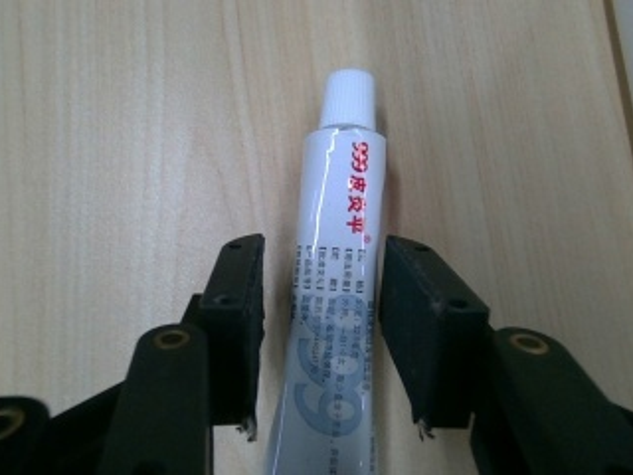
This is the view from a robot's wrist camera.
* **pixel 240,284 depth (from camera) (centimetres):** 8
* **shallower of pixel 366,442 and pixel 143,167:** pixel 366,442
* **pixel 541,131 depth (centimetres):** 13
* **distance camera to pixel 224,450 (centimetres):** 11
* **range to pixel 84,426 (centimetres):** 6
